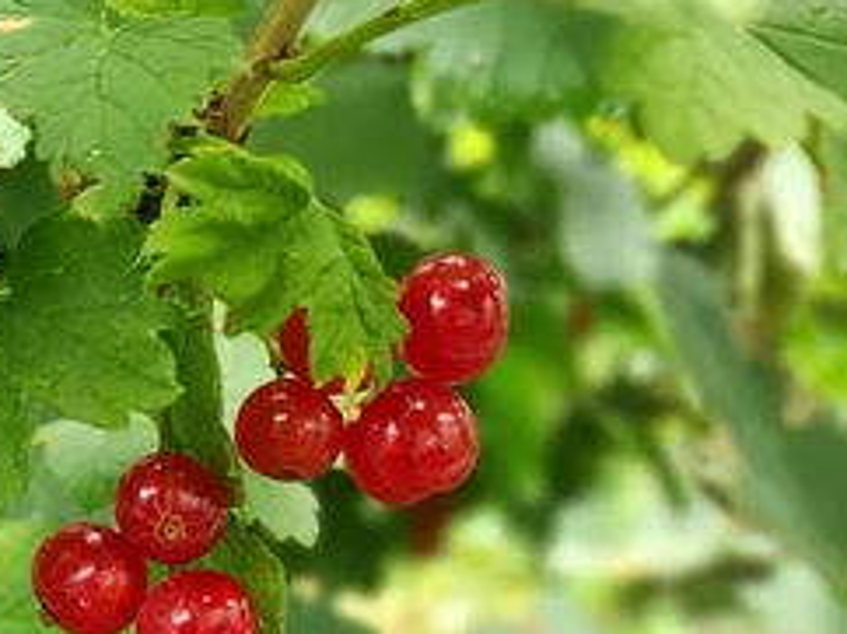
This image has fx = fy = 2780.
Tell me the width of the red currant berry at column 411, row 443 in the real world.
0.010 m
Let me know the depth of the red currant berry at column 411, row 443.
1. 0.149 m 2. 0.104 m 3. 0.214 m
3
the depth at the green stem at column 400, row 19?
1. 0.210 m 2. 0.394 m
1
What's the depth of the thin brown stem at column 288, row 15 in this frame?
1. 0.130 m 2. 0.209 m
2
